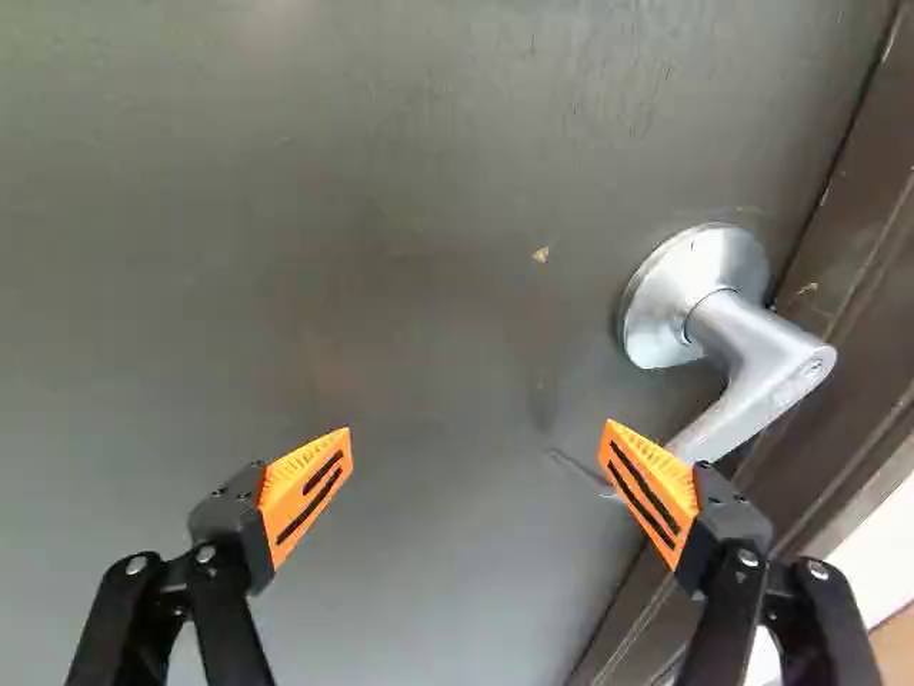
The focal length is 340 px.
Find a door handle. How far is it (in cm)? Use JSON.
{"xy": [693, 306], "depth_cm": 17.5}
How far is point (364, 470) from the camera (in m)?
0.21
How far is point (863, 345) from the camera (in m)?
0.17
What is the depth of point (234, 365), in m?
0.16
